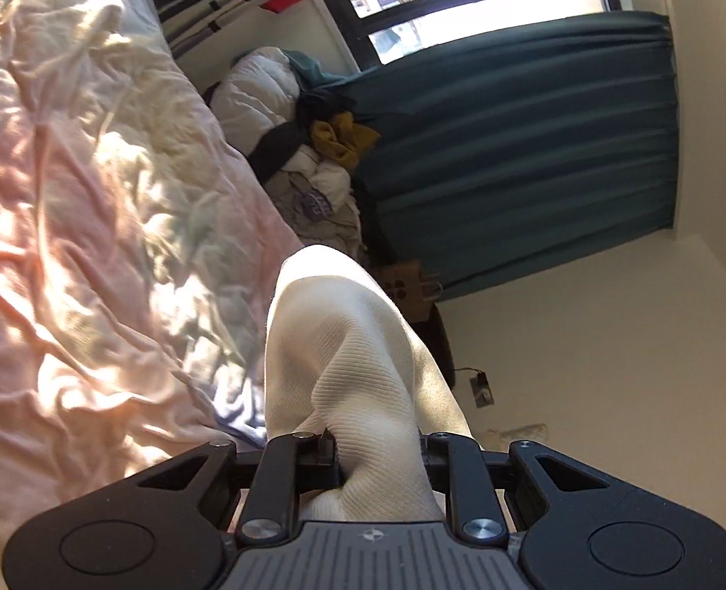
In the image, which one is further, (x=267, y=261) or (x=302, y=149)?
(x=302, y=149)

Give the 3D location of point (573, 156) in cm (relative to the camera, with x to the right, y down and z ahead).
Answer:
(104.5, -72.2, 160.7)

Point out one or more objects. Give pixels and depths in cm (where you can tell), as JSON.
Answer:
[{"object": "bed", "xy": [90, 238], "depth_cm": 29.0}, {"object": "teal curtain", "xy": [522, 142], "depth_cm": 158.1}, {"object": "bright window", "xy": [471, 14]}]

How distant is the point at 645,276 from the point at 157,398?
2292 mm

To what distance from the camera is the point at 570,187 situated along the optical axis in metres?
1.73

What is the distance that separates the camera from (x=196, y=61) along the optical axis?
1.23 m

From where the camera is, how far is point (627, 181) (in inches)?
65.94

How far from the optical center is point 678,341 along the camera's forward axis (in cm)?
139.7

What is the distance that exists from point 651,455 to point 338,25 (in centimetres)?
224.6

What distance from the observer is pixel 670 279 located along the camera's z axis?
1.63 m

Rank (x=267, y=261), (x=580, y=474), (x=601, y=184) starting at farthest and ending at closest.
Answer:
(x=601, y=184), (x=267, y=261), (x=580, y=474)

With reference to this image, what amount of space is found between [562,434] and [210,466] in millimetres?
1680

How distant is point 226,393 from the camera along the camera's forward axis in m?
0.42

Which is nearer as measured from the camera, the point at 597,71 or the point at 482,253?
the point at 597,71

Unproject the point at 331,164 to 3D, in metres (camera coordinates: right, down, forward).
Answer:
(-0.104, -0.433, 1.203)

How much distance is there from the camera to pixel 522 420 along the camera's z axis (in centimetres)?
152.0

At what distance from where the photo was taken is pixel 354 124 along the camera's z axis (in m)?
1.32

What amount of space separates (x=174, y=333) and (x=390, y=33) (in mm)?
1633
